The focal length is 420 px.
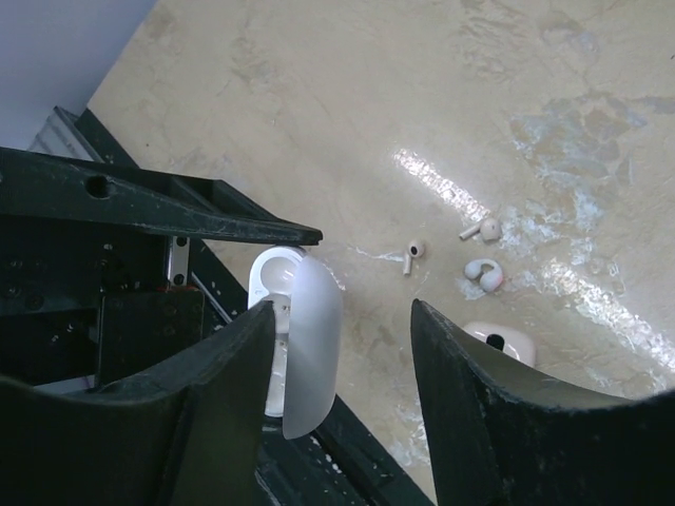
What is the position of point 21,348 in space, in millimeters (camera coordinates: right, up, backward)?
(-132, -36, -167)

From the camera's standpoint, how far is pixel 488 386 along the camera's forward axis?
0.235ft

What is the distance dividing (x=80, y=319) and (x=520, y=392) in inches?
7.32

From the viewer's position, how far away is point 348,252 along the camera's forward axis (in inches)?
14.58

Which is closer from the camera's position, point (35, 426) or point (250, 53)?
point (35, 426)

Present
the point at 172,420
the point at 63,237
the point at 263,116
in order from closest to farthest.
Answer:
the point at 172,420 → the point at 63,237 → the point at 263,116

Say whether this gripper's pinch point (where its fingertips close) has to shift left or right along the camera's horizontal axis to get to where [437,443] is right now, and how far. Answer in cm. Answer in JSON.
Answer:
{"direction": "right", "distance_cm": 2.4}

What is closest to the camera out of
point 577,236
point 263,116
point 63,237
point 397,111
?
point 63,237

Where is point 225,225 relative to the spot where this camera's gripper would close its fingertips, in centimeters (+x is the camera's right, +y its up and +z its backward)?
(-4.3, 3.1, -0.3)

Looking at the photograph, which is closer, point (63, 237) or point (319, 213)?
point (63, 237)

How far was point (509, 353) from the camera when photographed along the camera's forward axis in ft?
0.932

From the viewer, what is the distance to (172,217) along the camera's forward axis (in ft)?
0.494

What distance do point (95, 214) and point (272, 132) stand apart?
303mm

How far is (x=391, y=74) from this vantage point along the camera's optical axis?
38.2cm

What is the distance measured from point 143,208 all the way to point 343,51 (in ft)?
1.073

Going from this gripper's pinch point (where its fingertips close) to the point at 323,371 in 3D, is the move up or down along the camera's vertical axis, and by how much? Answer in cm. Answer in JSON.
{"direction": "down", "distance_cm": 2.5}

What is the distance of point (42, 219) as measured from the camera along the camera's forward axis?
6.10 inches

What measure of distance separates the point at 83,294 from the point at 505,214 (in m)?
0.283

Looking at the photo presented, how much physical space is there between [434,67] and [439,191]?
4.53 inches

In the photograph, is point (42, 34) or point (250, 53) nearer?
point (250, 53)

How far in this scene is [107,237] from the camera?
0.178m

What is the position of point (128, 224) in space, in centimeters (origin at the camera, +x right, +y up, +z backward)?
(-7.9, 1.3, -14.9)

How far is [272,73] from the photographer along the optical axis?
0.439 m

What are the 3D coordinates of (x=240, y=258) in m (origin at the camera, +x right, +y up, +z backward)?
(-0.105, 0.001, -0.416)

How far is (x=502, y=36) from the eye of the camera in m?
0.346

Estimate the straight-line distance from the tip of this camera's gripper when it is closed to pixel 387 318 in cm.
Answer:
20.3
